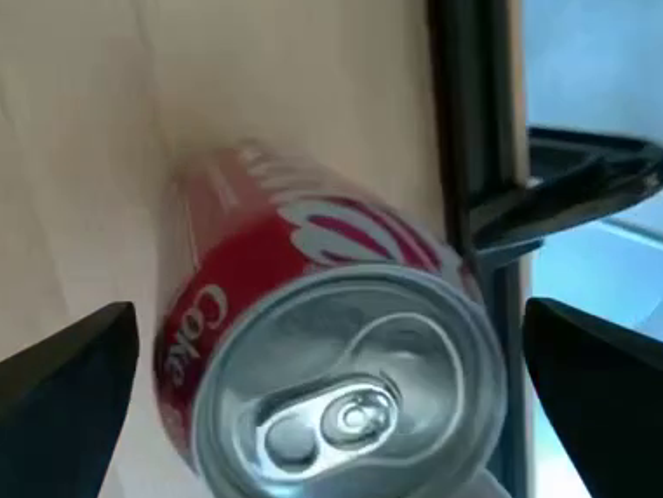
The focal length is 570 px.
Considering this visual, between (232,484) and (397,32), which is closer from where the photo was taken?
(232,484)

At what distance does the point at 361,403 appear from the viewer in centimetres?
9.6

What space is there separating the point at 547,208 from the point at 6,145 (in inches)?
7.28

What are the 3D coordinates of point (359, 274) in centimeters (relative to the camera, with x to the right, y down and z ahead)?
(0.4, 0.4, 9.0)

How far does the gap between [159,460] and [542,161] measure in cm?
19.1

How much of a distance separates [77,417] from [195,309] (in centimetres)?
2.5

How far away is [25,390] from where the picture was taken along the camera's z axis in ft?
0.217

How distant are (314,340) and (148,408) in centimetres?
15.1

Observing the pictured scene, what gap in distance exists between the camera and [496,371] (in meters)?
0.105

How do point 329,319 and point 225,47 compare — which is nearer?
point 329,319

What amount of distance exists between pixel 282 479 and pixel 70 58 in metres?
0.149

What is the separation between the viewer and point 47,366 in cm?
7.3

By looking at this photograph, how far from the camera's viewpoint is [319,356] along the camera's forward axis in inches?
3.65

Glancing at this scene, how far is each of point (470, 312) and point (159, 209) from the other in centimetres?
13.1

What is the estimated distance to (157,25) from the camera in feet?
0.591

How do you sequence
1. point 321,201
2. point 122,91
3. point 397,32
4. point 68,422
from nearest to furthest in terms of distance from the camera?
point 68,422
point 321,201
point 122,91
point 397,32

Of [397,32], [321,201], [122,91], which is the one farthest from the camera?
[397,32]

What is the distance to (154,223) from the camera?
0.198 meters

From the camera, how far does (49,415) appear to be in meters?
0.069

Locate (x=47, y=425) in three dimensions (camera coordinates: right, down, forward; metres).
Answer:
(-0.036, 0.023, 0.069)

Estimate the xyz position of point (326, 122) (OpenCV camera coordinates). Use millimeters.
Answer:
(-2, -46, 205)

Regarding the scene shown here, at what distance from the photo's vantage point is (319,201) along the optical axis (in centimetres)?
10.4

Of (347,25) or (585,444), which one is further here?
(347,25)
